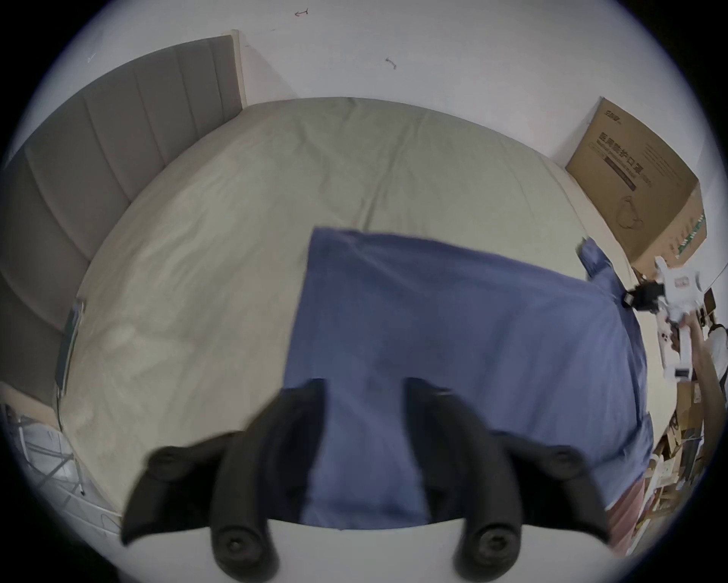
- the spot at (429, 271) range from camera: 21.2 centimeters
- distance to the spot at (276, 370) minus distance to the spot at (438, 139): -25.8 centimeters
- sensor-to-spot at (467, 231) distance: 25.0 centimeters
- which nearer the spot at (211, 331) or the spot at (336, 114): the spot at (211, 331)
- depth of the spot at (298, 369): 15.7 centimeters
